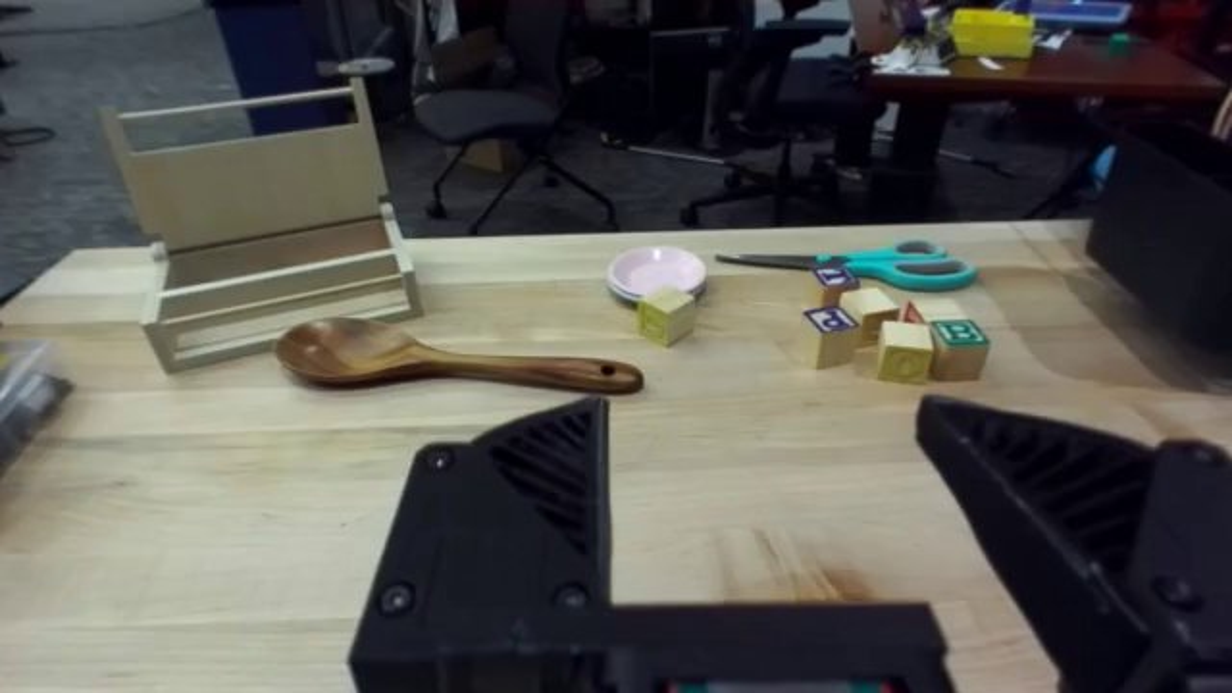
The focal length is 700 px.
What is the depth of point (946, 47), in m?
1.503
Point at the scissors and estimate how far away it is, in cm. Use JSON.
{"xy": [913, 266], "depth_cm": 58.5}
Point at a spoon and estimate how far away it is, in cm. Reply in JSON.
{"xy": [339, 349], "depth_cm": 49.1}
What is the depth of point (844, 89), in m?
2.067
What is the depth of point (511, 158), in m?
3.109
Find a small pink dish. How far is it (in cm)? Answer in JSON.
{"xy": [651, 268], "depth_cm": 59.6}
